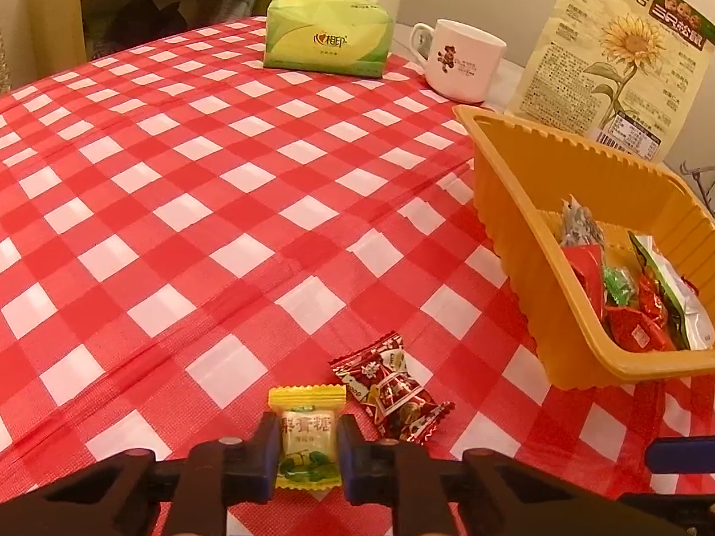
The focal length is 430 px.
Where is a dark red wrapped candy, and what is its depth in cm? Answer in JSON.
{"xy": [388, 395], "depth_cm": 17.8}
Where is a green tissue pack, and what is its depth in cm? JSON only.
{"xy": [326, 41], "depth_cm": 38.6}
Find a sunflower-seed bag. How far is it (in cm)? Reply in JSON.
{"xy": [619, 56], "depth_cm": 31.1}
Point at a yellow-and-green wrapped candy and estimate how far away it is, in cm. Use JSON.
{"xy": [307, 435], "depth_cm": 14.5}
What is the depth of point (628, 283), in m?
0.233
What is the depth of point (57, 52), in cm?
75.3
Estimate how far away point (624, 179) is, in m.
0.289
